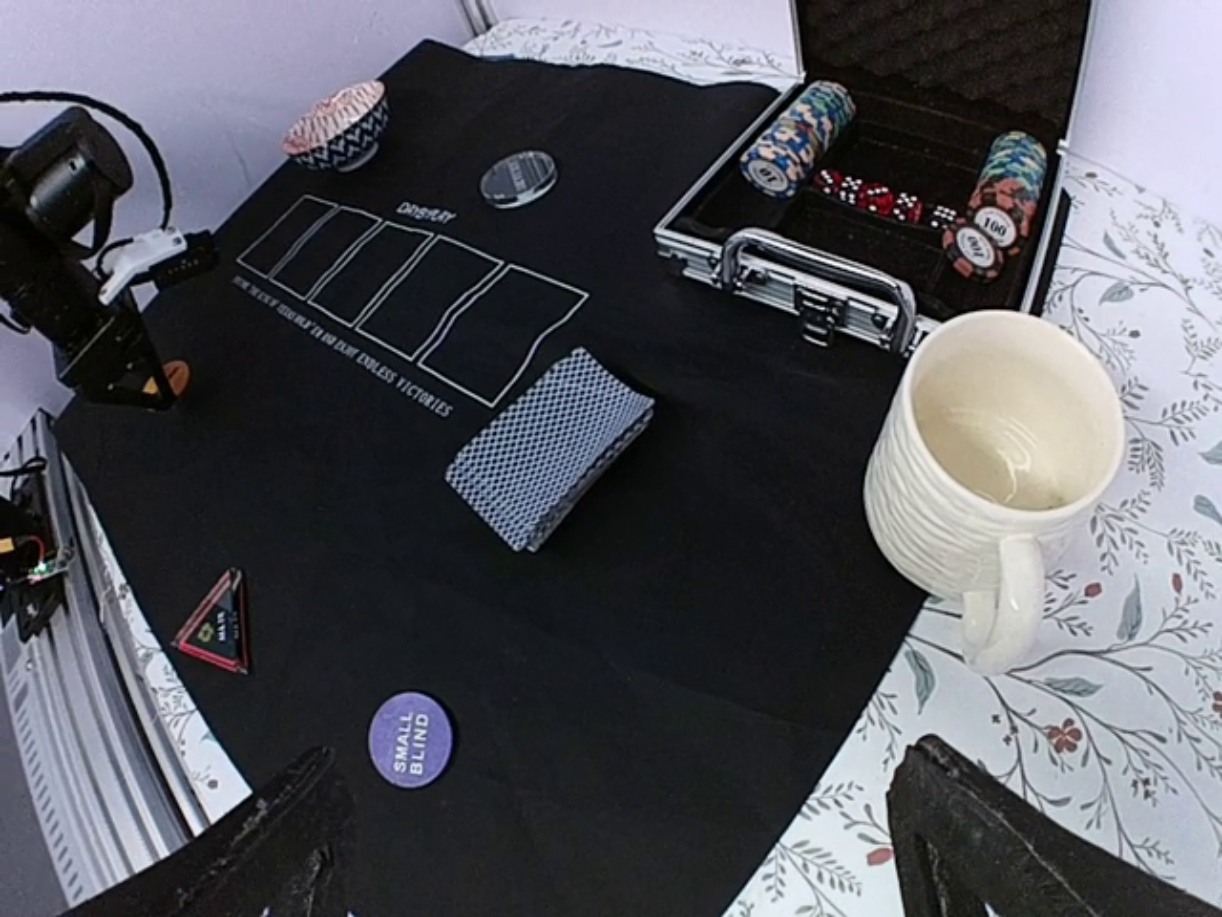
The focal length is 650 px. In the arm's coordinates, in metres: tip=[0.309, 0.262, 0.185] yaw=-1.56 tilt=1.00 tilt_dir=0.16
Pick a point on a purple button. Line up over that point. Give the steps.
Purple button: at (409, 730)
Going straight down, the gripper lands at: (722, 799)
Offset right in the image ≈ -0.145 m
Offset up in the image ≈ 0.033 m
Image right, in the arm's axes = (cos(yaw), sin(yaw)) = (cos(-1.56), sin(-1.56)) = (0.011, -1.000)
Image up, in the arm's axes = (-sin(yaw), cos(yaw)) = (1.000, 0.011)
Move = offset right × image right + offset up × image up = -0.145 × (0.011, -1.000) + 0.033 × (1.000, 0.011) = (0.031, 0.145) m
New position = tip + move = (0.309, 0.262) + (0.031, 0.145) = (0.340, 0.407) m
Distance to move = √(0.031² + 0.145²) = 0.148 m
Lined up to begin with (within 0.02 m)? 0.148 ≥ 0.02, so no
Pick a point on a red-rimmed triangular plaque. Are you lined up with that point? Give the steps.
Red-rimmed triangular plaque: at (214, 631)
Going straight down, the gripper lands at: (722, 799)
Offset right in the image ≈ -0.294 m
Offset up in the image ≈ 0.084 m
Image right, in the arm's axes = (cos(yaw), sin(yaw)) = (cos(-1.56), sin(-1.56)) = (0.011, -1.000)
Image up, in the arm's axes = (-sin(yaw), cos(yaw)) = (1.000, 0.011)
Move = offset right × image right + offset up × image up = -0.294 × (0.011, -1.000) + 0.084 × (1.000, 0.011) = (0.081, 0.295) m
New position = tip + move = (0.309, 0.262) + (0.081, 0.295) = (0.390, 0.557) m
Distance to move = √(0.081² + 0.295²) = 0.306 m
Lined up (within 0.02 m)? 0.306 ≥ 0.02, so no
